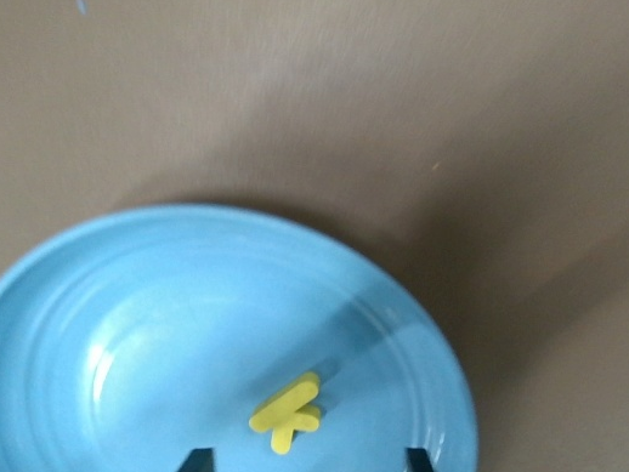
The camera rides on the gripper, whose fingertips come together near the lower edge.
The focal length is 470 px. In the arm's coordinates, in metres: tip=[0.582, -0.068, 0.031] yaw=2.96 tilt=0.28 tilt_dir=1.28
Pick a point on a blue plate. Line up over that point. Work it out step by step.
Blue plate: pixel (44, 323)
Going straight down, the gripper lands at: (314, 426)
Error right in the picture: about -0.102 m
Error up in the picture: about 0.044 m
Picture right, in the arm's axes = (cos(yaw), sin(yaw)) = (cos(2.96), sin(2.96)) = (-0.984, 0.181)
Picture up, in the arm's axes = (-sin(yaw), cos(yaw)) = (-0.181, -0.984)
Move = error right * picture right + error up * picture up = -0.102 * (-0.984, 0.181) + 0.044 * (-0.181, -0.984) = (0.092, -0.062) m
Target = tip + move = (0.582, -0.068) + (0.092, -0.062) = (0.674, -0.130) m
Distance to move = sqrt(0.092^2 + (-0.062)^2) = 0.111 m
Lined up already (within 0.02 m)? 0.111 >= 0.02, so no
